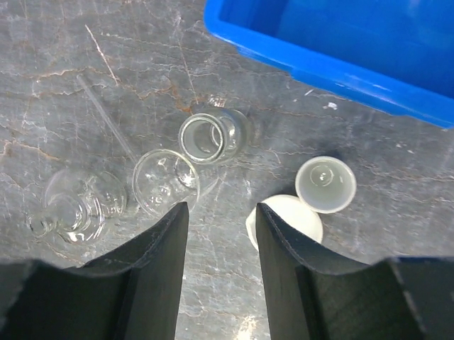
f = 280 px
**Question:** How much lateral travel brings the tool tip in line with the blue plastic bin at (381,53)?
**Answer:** right by 127 millimeters

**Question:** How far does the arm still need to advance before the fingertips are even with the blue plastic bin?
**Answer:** 130 millimeters

